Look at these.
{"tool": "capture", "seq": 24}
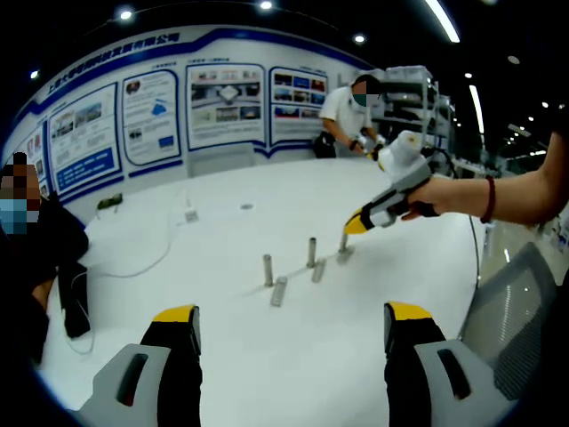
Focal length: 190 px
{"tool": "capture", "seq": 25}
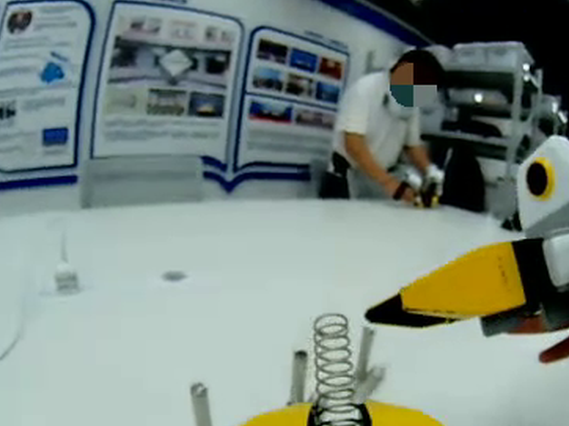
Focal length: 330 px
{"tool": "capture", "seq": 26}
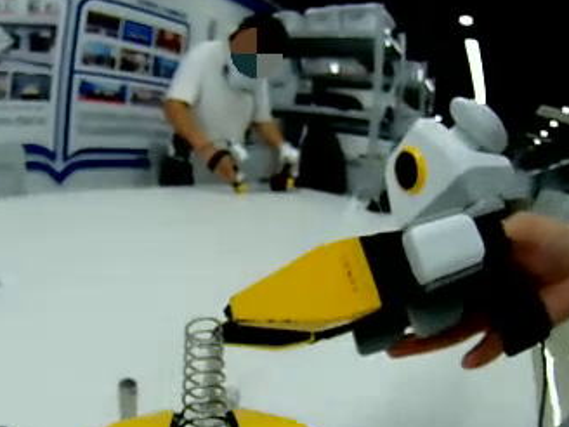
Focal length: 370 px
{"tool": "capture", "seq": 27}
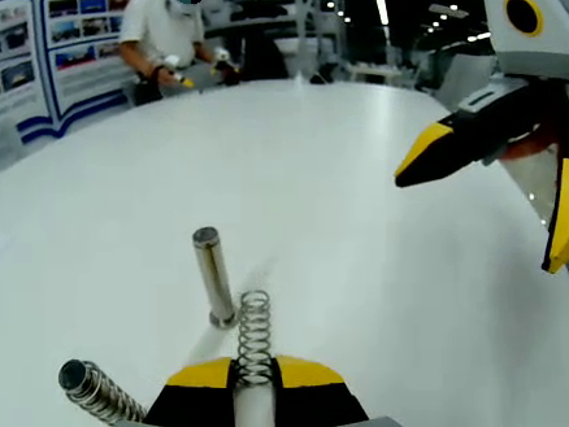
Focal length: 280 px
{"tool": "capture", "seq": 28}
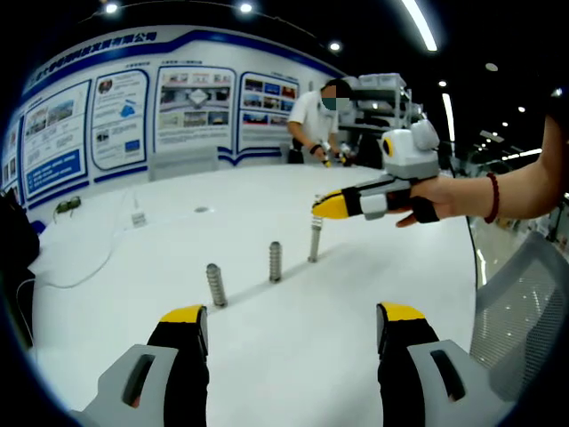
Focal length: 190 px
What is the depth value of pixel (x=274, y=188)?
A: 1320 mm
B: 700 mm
B
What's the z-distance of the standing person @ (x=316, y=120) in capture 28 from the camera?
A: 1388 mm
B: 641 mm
A
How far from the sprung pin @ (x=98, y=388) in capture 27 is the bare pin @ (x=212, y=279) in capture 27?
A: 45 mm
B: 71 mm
B
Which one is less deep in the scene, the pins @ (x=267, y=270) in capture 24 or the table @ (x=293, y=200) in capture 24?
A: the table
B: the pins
B
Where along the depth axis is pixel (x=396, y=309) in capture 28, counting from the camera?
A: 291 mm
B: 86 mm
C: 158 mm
B
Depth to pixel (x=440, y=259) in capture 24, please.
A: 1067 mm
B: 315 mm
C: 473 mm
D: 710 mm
B
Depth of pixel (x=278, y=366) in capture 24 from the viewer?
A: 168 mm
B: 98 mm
A
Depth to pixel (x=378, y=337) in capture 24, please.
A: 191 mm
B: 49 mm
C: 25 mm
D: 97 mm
A
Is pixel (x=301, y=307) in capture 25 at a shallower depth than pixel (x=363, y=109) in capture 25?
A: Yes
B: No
A
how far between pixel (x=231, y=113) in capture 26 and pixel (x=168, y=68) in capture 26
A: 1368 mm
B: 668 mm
A
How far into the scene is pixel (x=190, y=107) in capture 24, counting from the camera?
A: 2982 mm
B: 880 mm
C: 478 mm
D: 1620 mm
D
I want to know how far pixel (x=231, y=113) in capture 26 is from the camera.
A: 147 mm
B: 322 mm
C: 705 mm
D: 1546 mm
D
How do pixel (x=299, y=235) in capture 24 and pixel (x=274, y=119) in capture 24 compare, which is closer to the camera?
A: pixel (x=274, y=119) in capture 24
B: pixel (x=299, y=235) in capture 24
B
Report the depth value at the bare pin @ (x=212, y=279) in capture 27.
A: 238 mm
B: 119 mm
B
